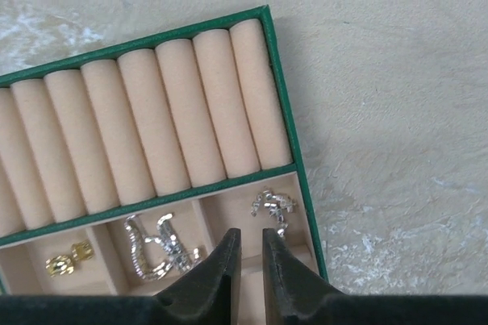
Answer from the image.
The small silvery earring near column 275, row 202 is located 1.2 inches from the end effector's fingertips.
